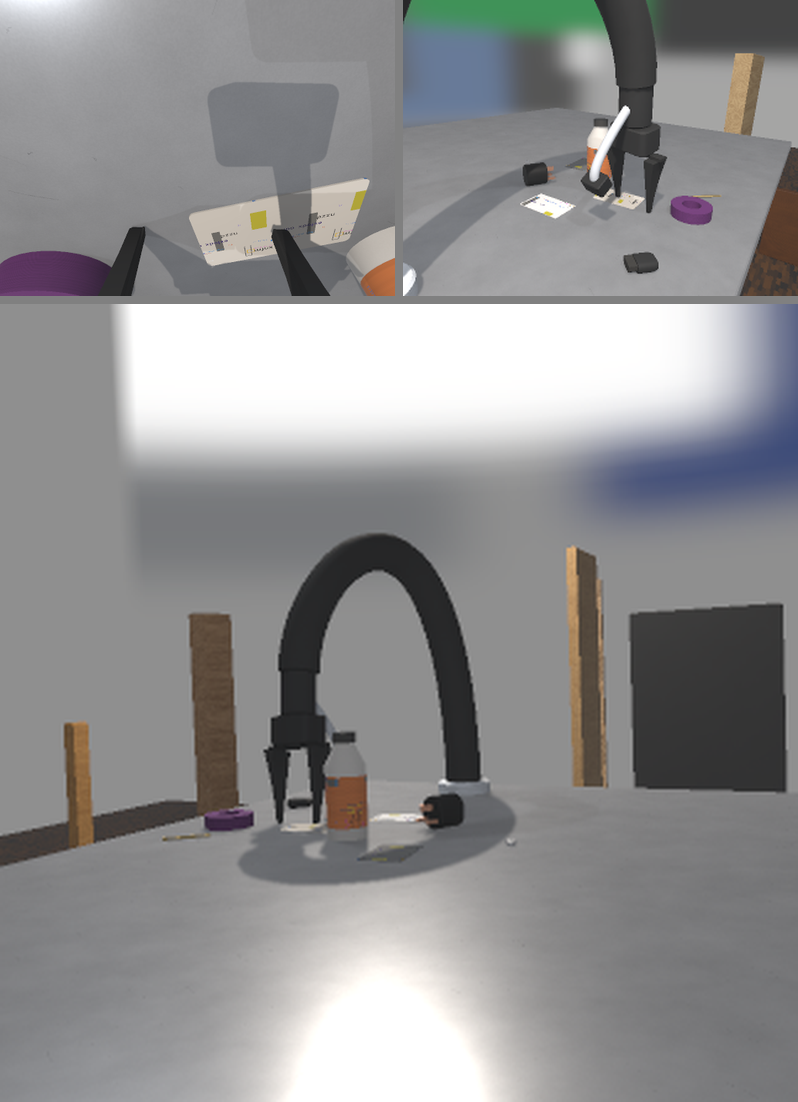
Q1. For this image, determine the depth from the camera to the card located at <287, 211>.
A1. 112 millimetres

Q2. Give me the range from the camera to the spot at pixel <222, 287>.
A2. 161 millimetres

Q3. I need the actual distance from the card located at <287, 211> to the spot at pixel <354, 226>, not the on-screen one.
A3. 48 millimetres

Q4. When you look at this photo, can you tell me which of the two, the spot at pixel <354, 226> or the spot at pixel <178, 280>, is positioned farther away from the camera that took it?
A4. The spot at pixel <178, 280>

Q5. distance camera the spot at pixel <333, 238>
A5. 131 millimetres

